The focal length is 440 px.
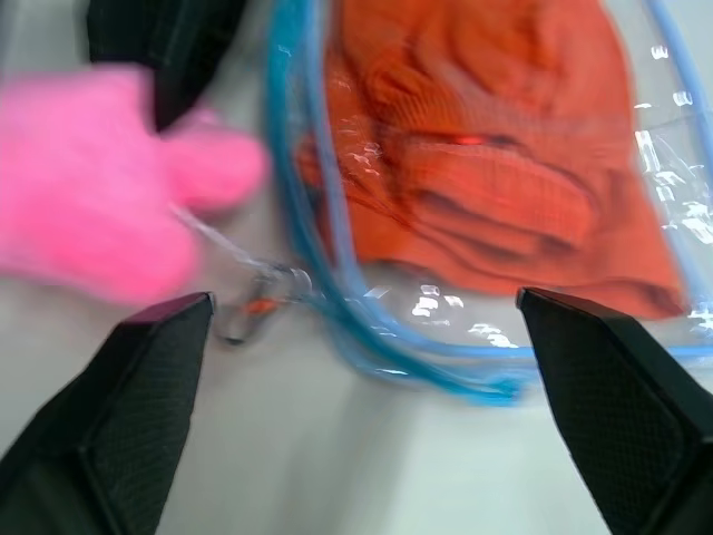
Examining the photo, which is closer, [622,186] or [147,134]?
[147,134]

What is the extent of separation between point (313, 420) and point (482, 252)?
3.55 inches

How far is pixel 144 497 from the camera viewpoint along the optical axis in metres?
0.066

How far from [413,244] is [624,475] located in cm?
11.2

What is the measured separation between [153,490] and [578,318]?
77 mm

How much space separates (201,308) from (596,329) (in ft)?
0.247

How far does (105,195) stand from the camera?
0.393ft

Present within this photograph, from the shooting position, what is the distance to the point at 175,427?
7.7 centimetres

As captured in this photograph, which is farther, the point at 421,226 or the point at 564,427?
the point at 421,226

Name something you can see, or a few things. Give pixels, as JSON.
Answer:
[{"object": "small ring clip", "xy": [253, 309]}]

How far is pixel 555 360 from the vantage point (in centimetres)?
8.7

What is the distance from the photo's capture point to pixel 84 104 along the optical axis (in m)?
0.115

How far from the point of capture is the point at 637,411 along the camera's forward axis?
0.206ft

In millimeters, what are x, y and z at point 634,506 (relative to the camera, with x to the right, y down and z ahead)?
(42, 35, 64)

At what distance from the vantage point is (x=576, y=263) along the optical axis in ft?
0.584

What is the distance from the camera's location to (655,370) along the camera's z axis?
0.206ft

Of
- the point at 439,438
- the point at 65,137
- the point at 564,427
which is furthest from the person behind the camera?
the point at 439,438

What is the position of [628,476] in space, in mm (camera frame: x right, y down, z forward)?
(42, 31, 65)
